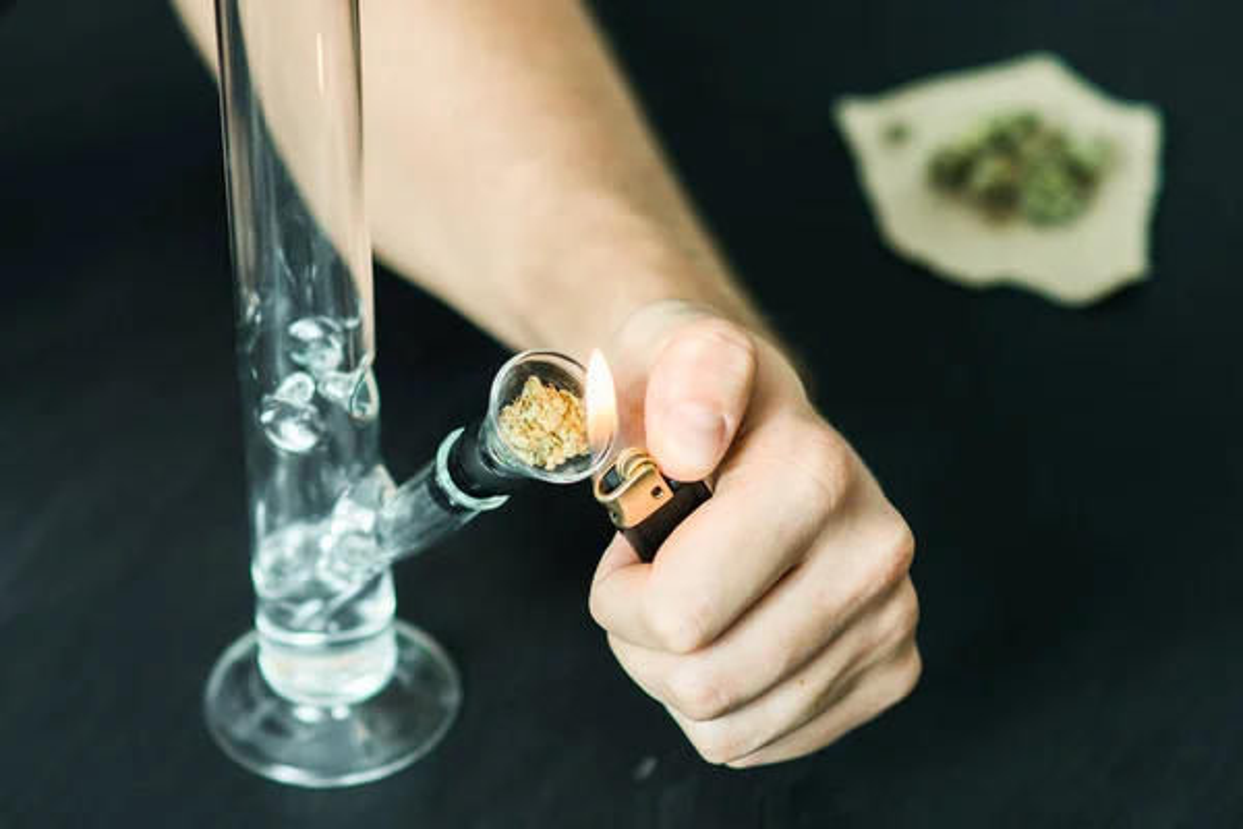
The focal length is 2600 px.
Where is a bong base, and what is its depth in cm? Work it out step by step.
Location: (334, 728)
Endpoints: (208, 728), (460, 705)
Apparent span = sqrt((460 - 208)**2 + (728 - 705)**2) = 253 px
True span ~ 7.5 cm
Depth = focal length * true span / apparent span = 2600 * 7.5 / 253 = 77.1 cm
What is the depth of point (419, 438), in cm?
84.9
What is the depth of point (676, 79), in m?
1.042
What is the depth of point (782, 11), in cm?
107.9
